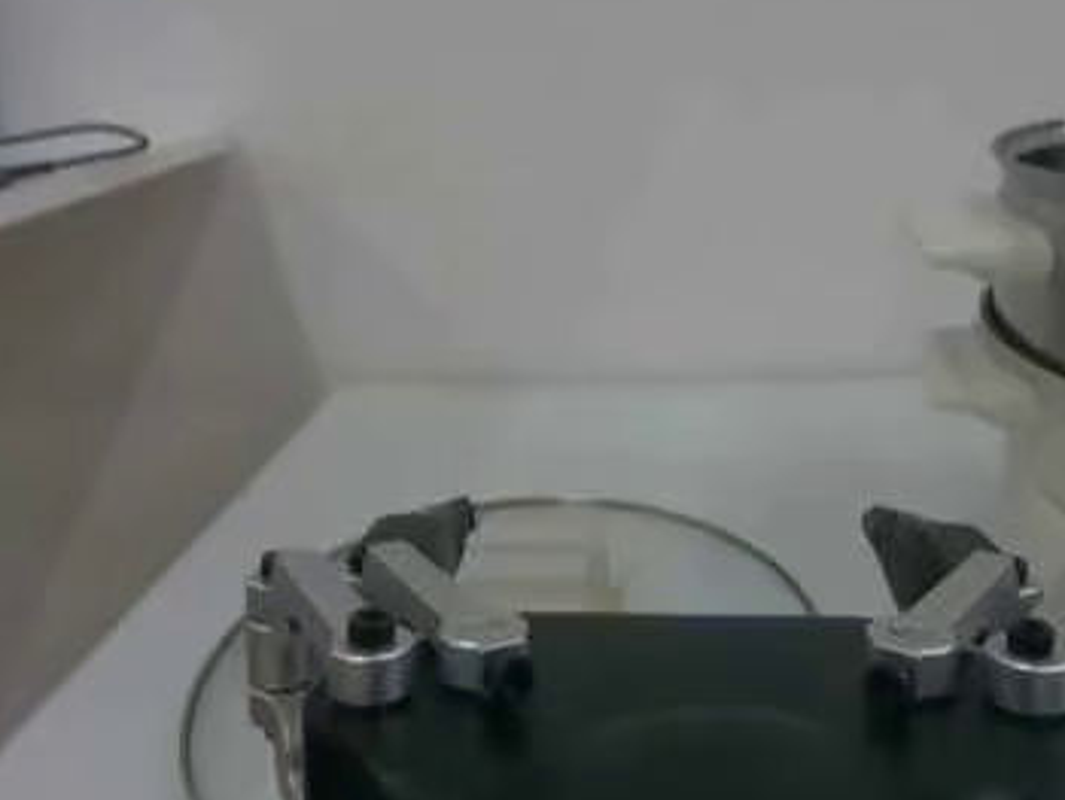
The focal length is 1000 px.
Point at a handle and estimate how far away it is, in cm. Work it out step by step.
Position in the image: (978, 241)
Edges: (920, 248), (1041, 233)
Apparent span = √((1041 − 920)² + (248 − 233)²) = 122 px
True span ≈ 4.3 cm
Distance = focal length × true span ÷ apparent span = 1000 × 4.3 ÷ 122 = 35.2 cm
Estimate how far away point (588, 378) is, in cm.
75.9
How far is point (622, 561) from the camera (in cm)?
53.6
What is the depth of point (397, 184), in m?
0.727
